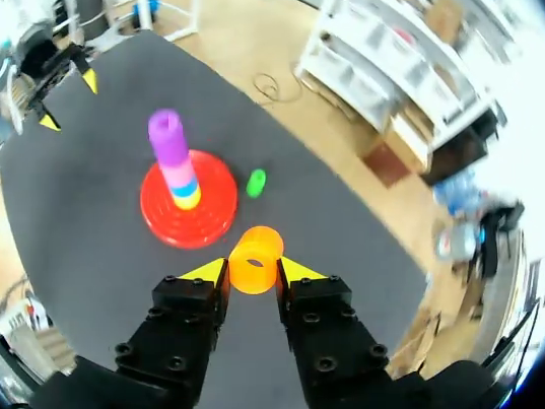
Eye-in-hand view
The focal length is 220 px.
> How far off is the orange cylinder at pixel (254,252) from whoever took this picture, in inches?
Roughly 4.3 inches
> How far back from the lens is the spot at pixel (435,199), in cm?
Roughly 153.0 centimetres
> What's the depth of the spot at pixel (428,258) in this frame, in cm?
Roughly 135.7 centimetres
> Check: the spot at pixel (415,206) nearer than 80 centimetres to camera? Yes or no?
No
